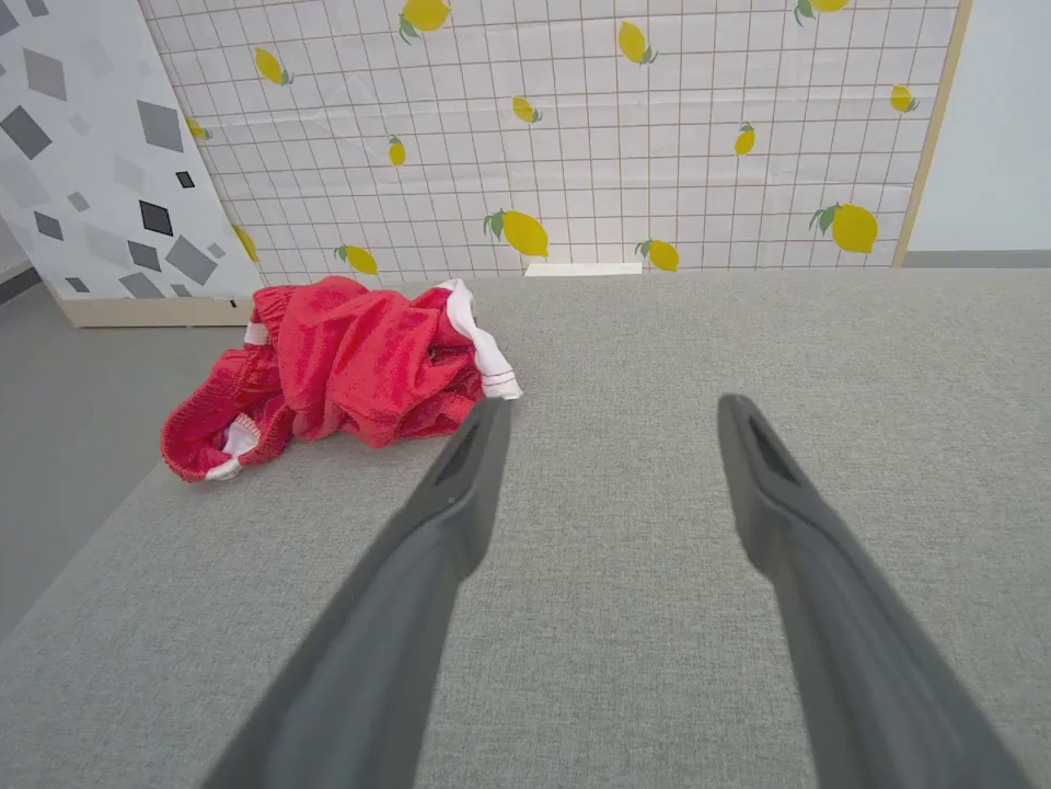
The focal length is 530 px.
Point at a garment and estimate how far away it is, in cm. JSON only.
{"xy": [367, 363], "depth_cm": 29.0}
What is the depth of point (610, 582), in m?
0.240
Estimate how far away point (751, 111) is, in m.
0.831
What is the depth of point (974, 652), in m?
0.205
